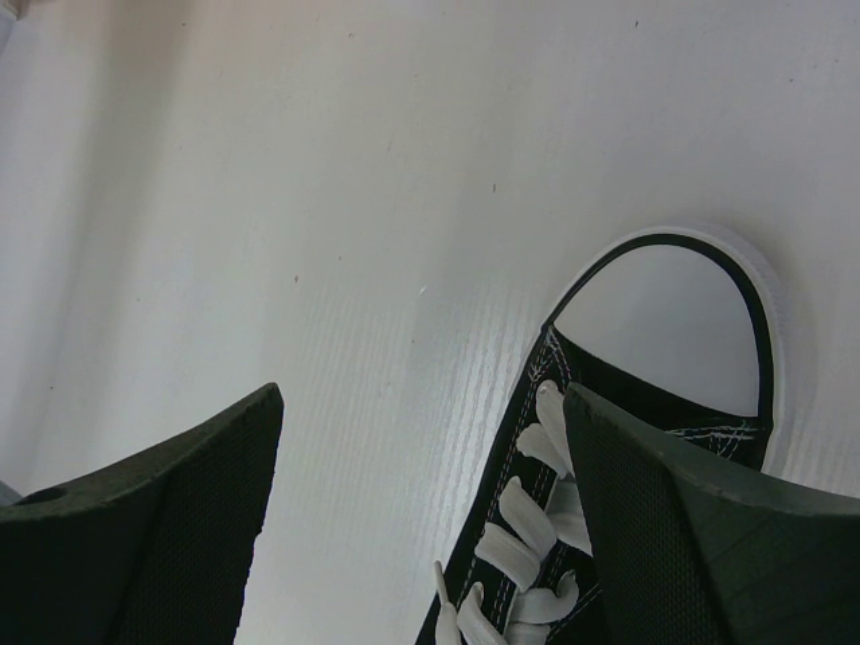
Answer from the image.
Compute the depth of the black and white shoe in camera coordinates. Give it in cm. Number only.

16

